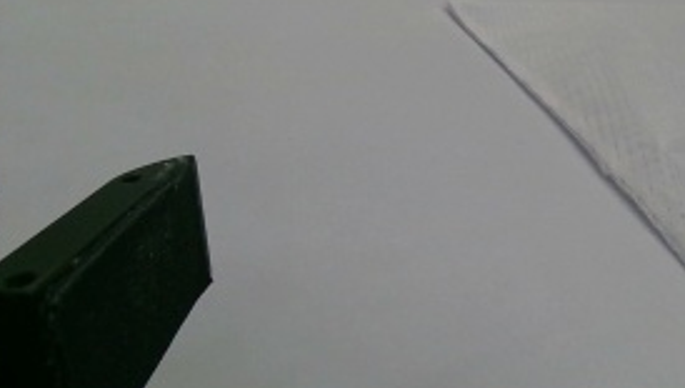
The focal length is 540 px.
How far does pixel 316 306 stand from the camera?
208 millimetres

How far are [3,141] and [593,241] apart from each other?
26.6 cm

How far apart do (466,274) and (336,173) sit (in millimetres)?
77

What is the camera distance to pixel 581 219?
0.825 feet

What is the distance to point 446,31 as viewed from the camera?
0.378 meters

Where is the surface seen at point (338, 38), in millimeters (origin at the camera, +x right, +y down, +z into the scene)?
(-2, -101, 351)

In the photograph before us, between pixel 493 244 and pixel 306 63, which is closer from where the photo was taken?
pixel 493 244

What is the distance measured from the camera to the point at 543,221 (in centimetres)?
24.8

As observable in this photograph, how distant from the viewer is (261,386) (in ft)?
0.607

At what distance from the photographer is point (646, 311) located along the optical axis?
216 millimetres

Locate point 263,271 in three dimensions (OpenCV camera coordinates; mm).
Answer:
(-29, 30, 217)

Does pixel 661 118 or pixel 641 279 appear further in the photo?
pixel 661 118

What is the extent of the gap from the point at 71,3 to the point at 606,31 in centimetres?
38.5

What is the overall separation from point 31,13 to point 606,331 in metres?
0.350

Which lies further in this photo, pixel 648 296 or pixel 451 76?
pixel 451 76

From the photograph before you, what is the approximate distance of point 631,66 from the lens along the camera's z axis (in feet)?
1.230

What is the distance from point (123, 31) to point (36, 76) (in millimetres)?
60

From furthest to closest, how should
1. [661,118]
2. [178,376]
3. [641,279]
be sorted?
1. [661,118]
2. [641,279]
3. [178,376]

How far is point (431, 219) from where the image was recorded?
0.244 m

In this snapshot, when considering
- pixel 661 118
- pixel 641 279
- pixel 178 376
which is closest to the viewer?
pixel 178 376

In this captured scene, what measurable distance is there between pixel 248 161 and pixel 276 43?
11.2 centimetres

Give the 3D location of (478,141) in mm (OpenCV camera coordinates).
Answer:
(74, -28, 287)

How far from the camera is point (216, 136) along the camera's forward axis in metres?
0.269
